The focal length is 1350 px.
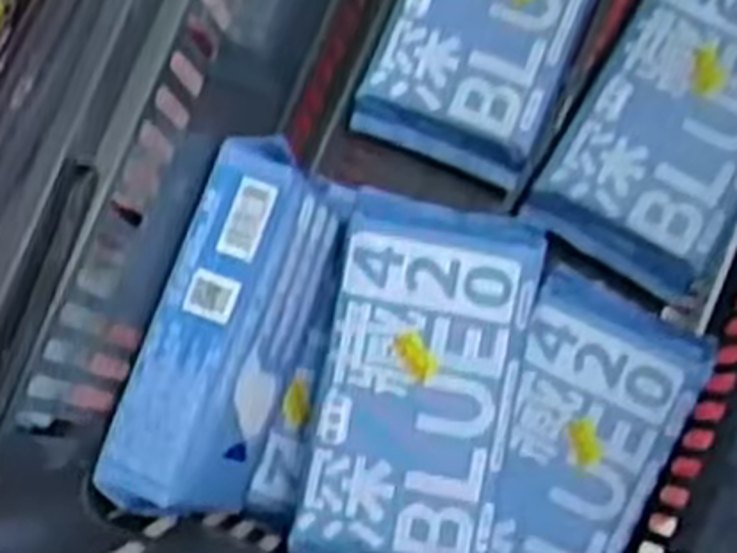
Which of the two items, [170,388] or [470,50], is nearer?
[170,388]

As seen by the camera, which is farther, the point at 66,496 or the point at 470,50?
the point at 470,50

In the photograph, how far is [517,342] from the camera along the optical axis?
1.967 feet

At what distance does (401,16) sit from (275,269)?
0.548 feet

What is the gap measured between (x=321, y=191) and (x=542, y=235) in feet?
0.36

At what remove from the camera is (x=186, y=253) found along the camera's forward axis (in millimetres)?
575

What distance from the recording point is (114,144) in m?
0.49

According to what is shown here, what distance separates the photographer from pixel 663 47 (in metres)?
0.65

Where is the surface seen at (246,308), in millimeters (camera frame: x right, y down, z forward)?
(-51, 14, 566)

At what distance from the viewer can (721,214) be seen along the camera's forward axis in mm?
646

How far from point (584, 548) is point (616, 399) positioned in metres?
0.07

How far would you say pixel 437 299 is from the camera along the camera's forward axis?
1.956ft

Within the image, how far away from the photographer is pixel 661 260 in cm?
64.2

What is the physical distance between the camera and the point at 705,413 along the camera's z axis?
648 millimetres

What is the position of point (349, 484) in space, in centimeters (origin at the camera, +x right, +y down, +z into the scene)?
(-0.8, 9.1, 58.8)

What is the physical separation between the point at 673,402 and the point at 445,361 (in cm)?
11.8

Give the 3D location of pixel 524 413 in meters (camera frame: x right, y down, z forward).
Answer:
(0.073, 0.064, 0.634)

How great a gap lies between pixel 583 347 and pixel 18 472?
0.873 ft

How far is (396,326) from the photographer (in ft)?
1.95

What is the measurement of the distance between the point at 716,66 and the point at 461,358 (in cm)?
19.2

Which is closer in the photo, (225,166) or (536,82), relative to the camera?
(225,166)
